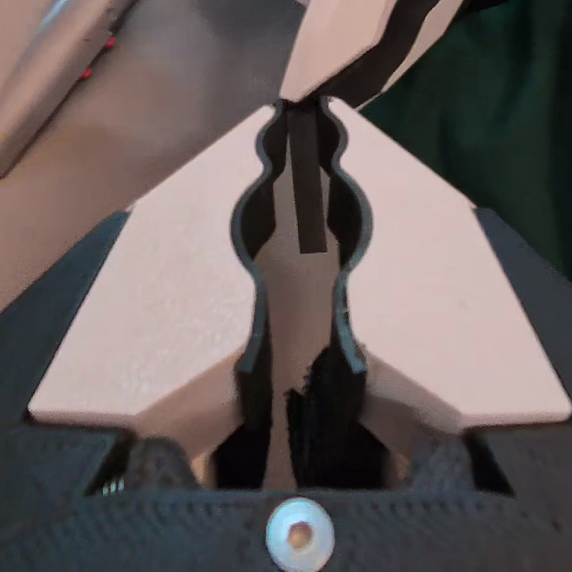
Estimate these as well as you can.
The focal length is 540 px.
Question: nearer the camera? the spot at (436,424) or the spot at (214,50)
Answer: The spot at (436,424).

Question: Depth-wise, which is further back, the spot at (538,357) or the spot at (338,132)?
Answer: The spot at (338,132).

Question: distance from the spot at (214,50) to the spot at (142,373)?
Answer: 7.8 inches.

